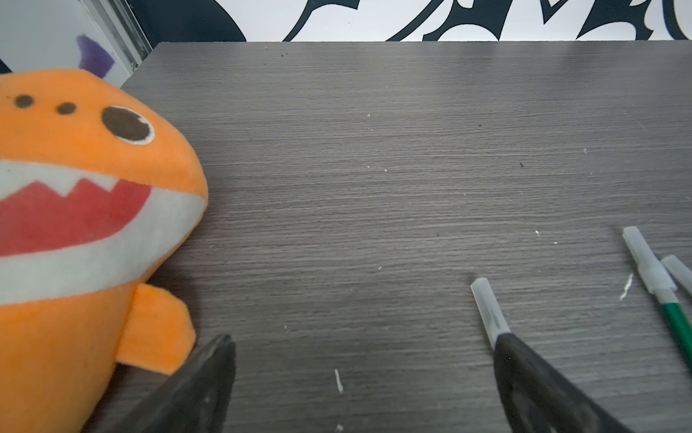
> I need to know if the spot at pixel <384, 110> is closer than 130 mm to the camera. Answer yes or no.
no
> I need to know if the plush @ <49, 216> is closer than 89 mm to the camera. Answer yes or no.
no
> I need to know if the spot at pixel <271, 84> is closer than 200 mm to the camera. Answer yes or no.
no
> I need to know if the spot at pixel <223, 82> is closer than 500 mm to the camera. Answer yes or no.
yes
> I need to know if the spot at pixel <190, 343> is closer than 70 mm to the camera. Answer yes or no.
no
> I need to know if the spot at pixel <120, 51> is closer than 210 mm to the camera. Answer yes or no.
no
